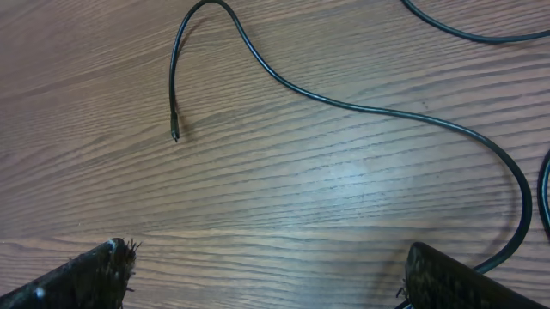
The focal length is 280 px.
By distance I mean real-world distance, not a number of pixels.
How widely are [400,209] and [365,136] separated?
0.221ft

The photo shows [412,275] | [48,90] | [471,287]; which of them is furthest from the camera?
[48,90]

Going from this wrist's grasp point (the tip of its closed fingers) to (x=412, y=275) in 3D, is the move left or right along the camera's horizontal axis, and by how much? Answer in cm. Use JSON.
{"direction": "right", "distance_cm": 4.7}

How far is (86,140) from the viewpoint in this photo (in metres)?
0.355

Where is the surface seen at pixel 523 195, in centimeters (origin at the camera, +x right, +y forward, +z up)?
(17.9, 19.7, -3.0)

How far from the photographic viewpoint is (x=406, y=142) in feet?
0.764

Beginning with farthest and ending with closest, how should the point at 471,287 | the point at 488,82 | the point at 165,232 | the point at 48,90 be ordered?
the point at 48,90 → the point at 165,232 → the point at 488,82 → the point at 471,287

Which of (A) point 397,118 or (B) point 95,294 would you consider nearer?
(B) point 95,294

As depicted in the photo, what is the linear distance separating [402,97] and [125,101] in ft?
1.027

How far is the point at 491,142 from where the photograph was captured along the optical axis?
0.678 ft

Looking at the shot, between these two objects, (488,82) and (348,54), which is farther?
(348,54)

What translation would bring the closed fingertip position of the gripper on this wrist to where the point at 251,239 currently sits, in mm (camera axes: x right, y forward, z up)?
(-20, 166, -46)

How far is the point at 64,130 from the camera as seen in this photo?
1.220ft

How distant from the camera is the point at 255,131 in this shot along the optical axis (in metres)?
0.280

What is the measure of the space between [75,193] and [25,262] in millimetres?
111

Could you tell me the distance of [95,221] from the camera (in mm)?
325

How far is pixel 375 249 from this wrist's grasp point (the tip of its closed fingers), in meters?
0.162

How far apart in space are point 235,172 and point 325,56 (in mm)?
145

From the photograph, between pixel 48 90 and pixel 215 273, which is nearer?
pixel 215 273

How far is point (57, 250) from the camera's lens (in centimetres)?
33.7

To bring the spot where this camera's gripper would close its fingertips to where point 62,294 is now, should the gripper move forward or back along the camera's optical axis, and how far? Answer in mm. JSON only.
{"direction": "back", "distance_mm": 31}

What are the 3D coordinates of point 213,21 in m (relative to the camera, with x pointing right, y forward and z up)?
(-0.068, 0.322, 0.153)

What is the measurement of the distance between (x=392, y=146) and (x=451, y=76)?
75 mm

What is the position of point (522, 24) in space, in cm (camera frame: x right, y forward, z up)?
(19.9, 22.1, 10.3)

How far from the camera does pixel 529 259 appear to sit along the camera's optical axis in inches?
7.63

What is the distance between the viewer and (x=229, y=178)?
0.280 meters
